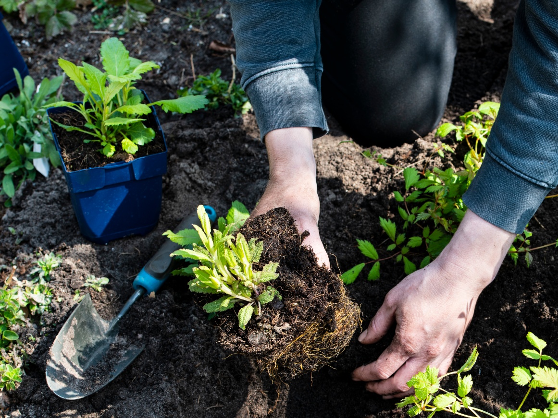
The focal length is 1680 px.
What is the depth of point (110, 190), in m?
1.831
